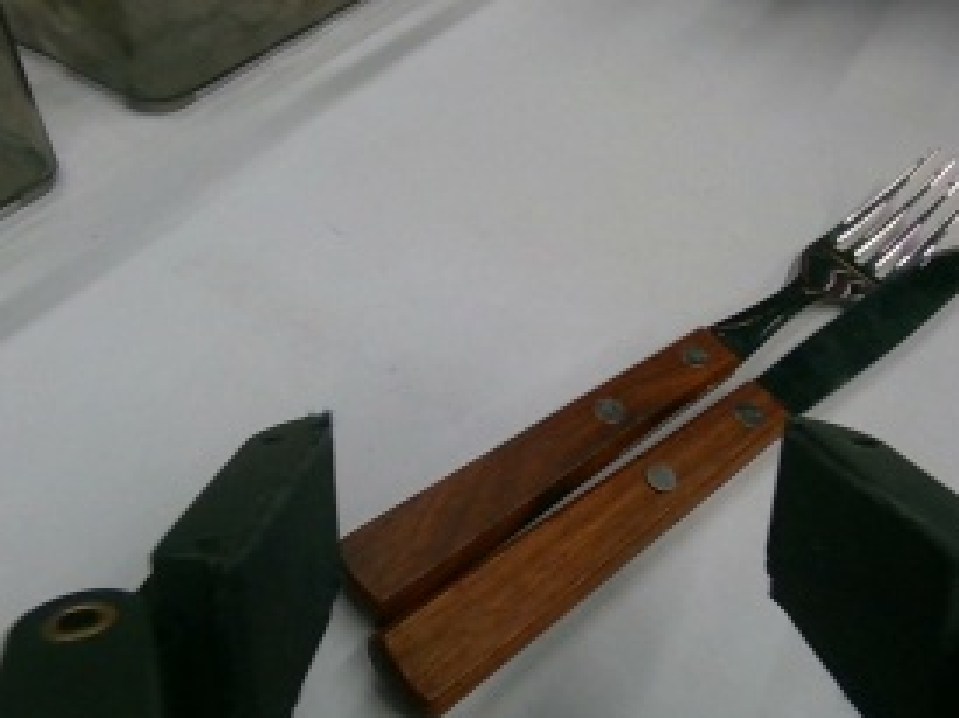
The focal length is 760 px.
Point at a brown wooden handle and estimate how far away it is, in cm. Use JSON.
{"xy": [481, 621], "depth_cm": 12.4}
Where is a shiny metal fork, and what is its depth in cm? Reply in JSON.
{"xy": [883, 239], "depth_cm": 21.7}
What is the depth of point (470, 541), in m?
0.131
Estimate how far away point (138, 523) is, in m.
0.136
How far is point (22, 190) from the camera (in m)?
0.177
